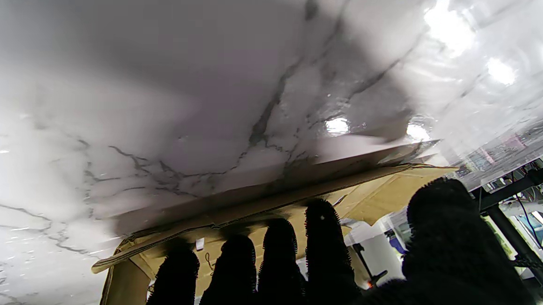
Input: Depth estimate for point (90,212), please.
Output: 83 mm
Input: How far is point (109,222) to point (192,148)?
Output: 50 mm
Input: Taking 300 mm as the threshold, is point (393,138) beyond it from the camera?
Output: no
